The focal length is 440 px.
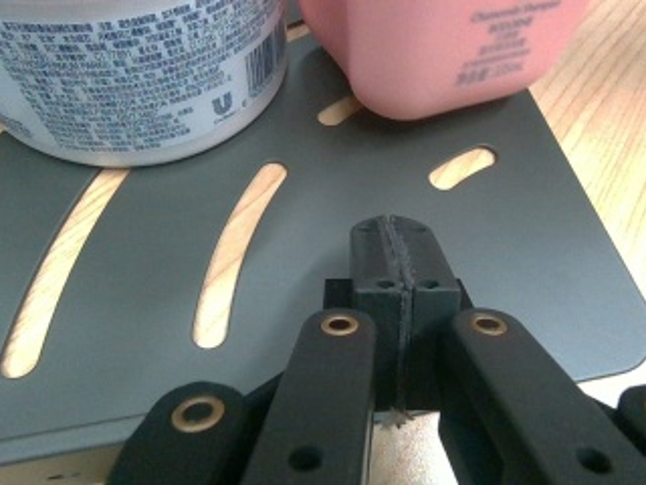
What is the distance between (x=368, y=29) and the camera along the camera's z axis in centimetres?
10.8

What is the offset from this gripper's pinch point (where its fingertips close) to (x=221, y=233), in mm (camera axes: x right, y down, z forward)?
(-43, -10, 4)

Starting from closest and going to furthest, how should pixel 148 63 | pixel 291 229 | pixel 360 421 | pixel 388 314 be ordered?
pixel 360 421 → pixel 388 314 → pixel 148 63 → pixel 291 229

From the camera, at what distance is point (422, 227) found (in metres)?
0.091

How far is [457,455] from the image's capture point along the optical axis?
0.069 meters

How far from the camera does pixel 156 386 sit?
9.7cm

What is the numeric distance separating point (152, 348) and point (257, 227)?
39 mm

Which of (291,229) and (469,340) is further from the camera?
(291,229)

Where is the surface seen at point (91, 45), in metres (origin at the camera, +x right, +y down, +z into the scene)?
(-0.047, -0.040, 0.091)

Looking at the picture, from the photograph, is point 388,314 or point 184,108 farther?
point 184,108

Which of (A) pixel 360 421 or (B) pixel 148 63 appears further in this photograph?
(B) pixel 148 63

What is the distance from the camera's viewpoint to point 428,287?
7.1 cm

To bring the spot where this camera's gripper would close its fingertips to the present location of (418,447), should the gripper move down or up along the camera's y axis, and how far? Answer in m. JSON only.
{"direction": "down", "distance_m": 0.036}

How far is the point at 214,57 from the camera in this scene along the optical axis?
105 millimetres

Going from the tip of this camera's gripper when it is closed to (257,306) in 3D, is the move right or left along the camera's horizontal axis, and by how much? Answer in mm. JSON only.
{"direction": "left", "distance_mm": 32}

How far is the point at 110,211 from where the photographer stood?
0.390 feet

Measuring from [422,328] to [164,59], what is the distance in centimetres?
7.9

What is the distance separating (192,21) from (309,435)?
0.285ft

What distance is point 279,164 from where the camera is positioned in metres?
0.129

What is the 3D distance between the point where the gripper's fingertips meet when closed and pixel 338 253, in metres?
0.013

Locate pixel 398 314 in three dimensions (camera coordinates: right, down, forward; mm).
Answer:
(13, 12, 72)

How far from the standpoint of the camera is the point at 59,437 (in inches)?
3.58

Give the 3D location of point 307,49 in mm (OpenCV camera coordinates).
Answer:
(-5, -68, 156)

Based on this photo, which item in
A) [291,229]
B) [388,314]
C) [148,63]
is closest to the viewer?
[388,314]

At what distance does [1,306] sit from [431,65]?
120 millimetres

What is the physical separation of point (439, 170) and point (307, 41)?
7.0 centimetres
